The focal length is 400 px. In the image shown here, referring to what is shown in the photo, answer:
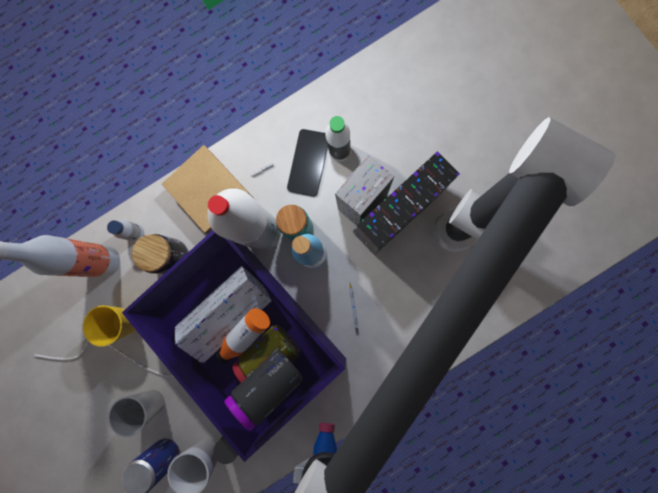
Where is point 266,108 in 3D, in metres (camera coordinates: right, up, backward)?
(-0.301, 0.669, -1.961)

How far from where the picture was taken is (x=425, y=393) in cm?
46.6

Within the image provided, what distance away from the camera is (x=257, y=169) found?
93.8cm

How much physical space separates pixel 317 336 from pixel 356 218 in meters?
0.249

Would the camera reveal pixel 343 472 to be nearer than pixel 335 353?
Yes

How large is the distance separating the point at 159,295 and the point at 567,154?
0.789m

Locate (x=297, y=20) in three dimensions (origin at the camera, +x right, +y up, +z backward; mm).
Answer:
(-157, 1121, -1997)

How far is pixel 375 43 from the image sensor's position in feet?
3.153

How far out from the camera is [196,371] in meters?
0.867

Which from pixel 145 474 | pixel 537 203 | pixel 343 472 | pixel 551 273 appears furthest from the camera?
pixel 551 273

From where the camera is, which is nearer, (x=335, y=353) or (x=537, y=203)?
(x=537, y=203)

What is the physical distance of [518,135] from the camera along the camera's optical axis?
0.918 metres

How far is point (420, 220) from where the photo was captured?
912mm

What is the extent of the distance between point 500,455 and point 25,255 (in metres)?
1.863

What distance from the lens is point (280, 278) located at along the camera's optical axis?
0.918 m

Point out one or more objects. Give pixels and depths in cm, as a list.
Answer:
- bottle [125,230]: 87.9 cm
- cup [106,325]: 90.5 cm
- box [220,315]: 82.5 cm

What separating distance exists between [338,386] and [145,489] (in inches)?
16.45

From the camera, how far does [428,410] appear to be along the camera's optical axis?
1.776 m
